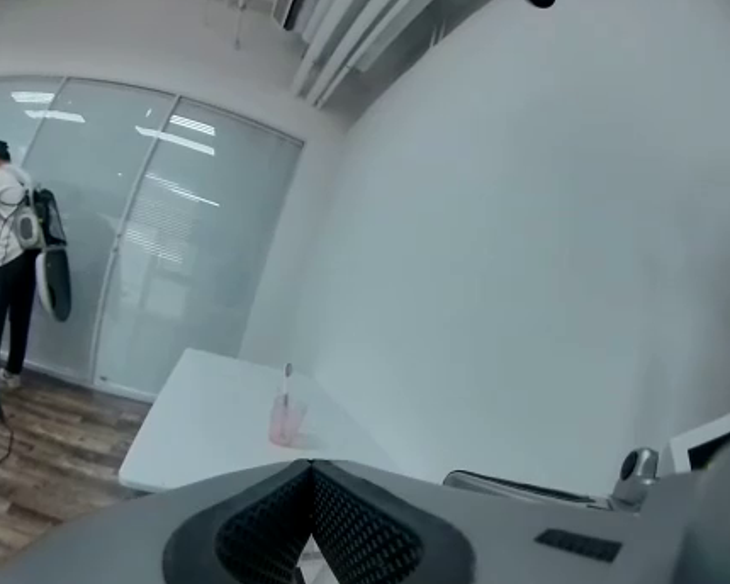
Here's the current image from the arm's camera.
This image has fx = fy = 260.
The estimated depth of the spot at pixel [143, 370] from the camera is 139.8 cm.
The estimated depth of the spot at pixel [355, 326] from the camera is 104.6 cm.
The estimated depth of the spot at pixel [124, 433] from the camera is 95.3 cm.
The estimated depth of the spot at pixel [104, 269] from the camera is 126.5 cm.
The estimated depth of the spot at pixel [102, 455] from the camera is 71.1 cm.
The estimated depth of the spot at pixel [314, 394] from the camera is 91.6 cm.
